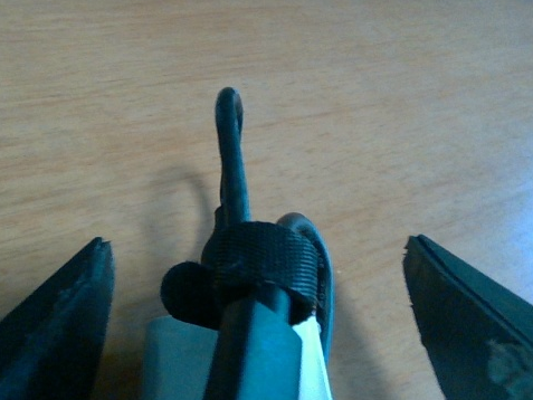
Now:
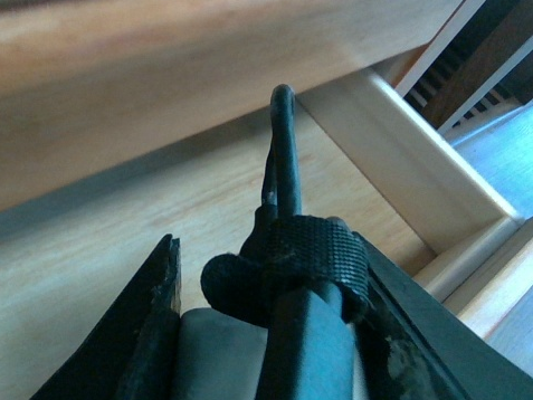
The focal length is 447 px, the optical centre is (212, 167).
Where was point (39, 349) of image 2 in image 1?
out of view
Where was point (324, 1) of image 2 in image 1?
out of view
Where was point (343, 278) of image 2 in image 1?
on the gripper
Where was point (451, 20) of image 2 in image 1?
out of view
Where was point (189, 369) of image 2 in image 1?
on the gripper
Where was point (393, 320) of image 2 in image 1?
on the gripper
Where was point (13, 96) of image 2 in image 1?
out of view
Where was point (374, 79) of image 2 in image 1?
out of view
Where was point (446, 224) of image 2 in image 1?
out of view
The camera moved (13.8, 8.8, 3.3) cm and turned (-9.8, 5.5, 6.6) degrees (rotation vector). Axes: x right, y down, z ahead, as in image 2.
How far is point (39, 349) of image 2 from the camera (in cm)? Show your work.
Same point in image 1: out of view, so can't triangulate
Depth ≈ 25.0 cm
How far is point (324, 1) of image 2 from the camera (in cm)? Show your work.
Same point in image 1: out of view, so can't triangulate
Depth ≈ 15.0 cm
